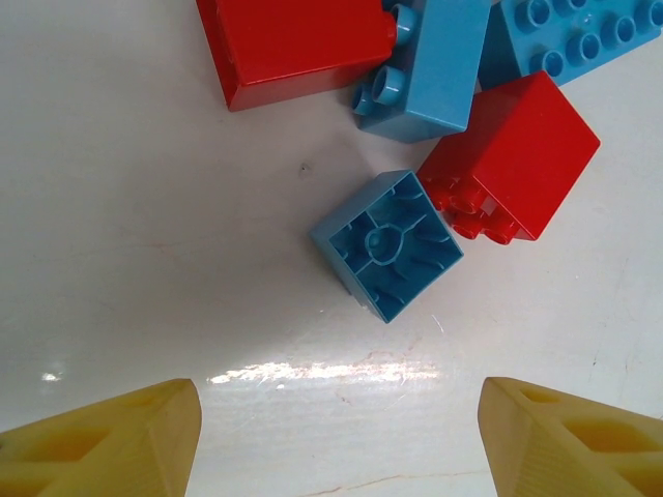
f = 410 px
Query: Which way along the image's horizontal axis does the red lego at (513, 155) need to go to meet the upturned blue lego at (386, 243)? Reply with left or right.
Result: Left
Query: Within the camera frame, is the red lego at (513, 155) situated up or down from the upturned blue lego at (386, 243)?
Result: Up
